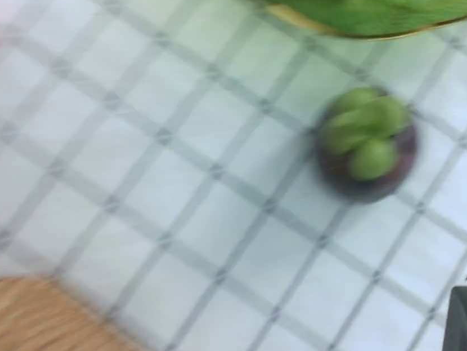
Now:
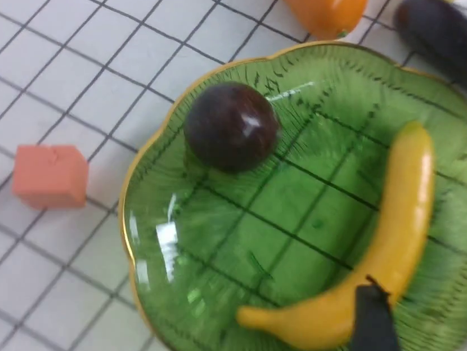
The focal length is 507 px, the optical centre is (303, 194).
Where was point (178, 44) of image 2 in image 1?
out of view
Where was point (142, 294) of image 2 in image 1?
out of view
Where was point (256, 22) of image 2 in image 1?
out of view
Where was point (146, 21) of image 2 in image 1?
out of view
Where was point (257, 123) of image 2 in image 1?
out of view
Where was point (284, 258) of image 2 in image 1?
out of view
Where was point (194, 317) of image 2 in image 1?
out of view
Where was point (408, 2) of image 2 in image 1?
out of view
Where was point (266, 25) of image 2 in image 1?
out of view
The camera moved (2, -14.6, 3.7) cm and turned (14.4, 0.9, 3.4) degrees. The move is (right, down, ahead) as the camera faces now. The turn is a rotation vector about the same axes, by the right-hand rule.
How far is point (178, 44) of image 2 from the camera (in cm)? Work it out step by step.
Same point in image 1: out of view, so can't triangulate
Depth ≈ 40.6 cm
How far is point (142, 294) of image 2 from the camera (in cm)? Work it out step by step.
Same point in image 1: out of view, so can't triangulate
Depth ≈ 30.4 cm
